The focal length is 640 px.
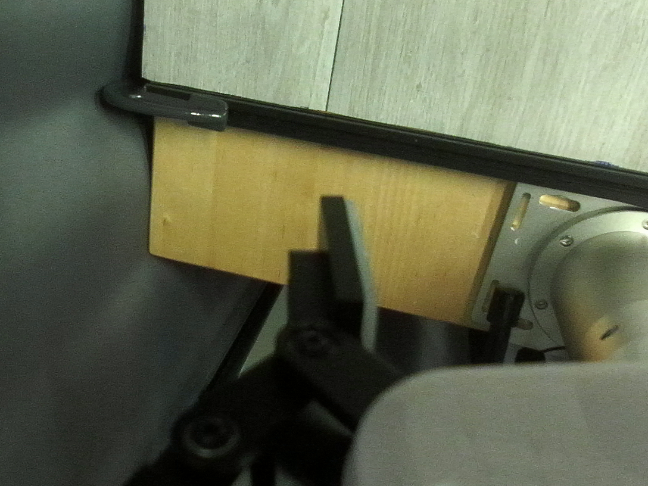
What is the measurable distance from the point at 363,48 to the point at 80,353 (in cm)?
32.6

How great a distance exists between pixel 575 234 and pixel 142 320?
0.376m

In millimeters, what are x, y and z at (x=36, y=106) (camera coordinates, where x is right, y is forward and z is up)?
(-193, 414, 91)

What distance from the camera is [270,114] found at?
1.644ft

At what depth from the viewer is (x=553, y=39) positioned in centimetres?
45.6

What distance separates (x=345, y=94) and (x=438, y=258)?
0.153 m

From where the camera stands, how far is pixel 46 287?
45.4 cm

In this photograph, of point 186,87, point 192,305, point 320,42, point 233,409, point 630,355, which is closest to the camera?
point 233,409

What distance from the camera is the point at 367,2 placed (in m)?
0.467

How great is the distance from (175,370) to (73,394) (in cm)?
17.3

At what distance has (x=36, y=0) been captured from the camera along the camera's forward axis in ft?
1.302

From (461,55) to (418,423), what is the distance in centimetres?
43.2

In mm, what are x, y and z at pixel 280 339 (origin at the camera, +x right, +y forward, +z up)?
(-7, 107, -16)

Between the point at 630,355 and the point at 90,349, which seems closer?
the point at 630,355

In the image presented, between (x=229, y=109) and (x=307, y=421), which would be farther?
(x=229, y=109)

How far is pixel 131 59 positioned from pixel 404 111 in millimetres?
227

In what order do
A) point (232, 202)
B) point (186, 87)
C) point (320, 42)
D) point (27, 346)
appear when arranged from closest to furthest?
point (27, 346)
point (320, 42)
point (186, 87)
point (232, 202)

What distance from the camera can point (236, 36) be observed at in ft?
1.617

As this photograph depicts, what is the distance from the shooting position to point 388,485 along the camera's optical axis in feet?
0.234

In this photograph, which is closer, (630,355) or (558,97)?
(630,355)

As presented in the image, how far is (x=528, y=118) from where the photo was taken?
1.573ft

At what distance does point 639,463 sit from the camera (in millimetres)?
73

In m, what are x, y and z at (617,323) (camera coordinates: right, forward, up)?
(0.163, 0.374, -0.045)
